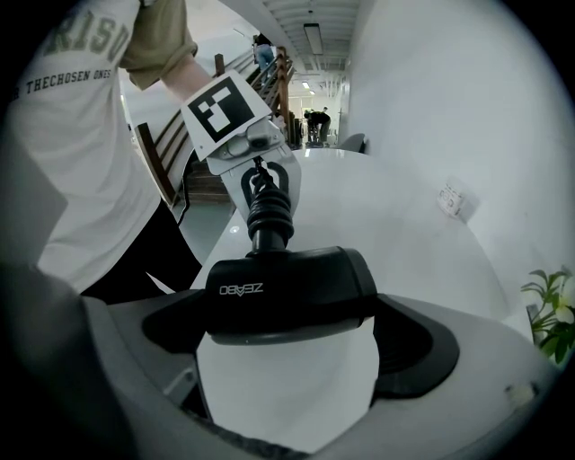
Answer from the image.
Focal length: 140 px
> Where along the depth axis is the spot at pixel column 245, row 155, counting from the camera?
approximately 15.9 cm
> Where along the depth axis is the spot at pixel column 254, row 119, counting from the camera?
approximately 12.4 cm
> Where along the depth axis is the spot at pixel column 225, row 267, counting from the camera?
approximately 10.7 cm
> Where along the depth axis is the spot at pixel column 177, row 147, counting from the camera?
approximately 141.4 cm
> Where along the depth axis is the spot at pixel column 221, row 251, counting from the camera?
approximately 18.7 cm
